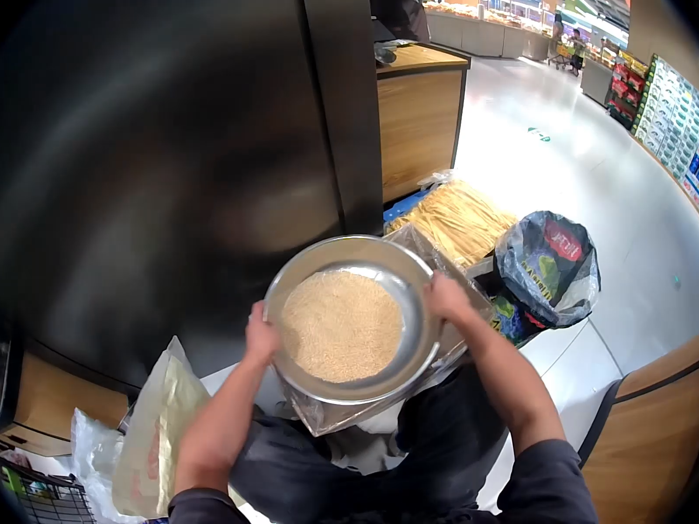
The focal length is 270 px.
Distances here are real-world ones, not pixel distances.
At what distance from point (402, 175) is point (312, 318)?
0.75 metres

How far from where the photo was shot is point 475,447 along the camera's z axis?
333mm

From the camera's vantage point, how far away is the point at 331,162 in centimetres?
48.6

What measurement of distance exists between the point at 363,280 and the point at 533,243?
453 millimetres

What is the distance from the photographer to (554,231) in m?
0.51

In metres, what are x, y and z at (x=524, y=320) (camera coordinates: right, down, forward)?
(0.377, 0.126, 0.477)

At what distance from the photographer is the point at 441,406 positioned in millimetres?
419

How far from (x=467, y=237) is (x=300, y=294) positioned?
0.62 m

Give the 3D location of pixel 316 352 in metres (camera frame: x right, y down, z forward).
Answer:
(-0.073, 0.199, 0.562)

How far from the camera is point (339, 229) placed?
63.3cm

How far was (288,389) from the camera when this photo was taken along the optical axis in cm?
53.7

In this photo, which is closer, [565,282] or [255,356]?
[255,356]

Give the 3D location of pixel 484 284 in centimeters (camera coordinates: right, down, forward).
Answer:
(34.4, 5.6, 61.8)

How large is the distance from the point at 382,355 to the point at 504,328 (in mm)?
307

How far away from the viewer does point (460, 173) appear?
1108mm

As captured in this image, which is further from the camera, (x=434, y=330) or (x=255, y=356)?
(x=434, y=330)

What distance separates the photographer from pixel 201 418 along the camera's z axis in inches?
11.22

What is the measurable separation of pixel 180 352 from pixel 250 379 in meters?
0.17

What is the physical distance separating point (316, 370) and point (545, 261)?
2.093 feet

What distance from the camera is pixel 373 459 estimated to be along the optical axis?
2.319 ft
